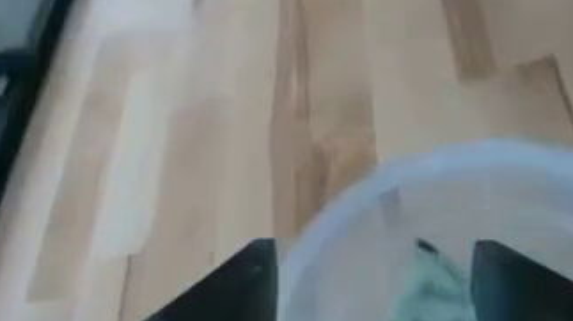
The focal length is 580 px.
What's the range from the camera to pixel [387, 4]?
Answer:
around 0.323 m
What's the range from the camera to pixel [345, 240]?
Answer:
around 0.154 m
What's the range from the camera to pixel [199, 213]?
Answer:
around 0.306 m
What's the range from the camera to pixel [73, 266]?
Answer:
around 0.332 m
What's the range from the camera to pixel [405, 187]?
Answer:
around 0.150 m
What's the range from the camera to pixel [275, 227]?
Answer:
around 0.276 m
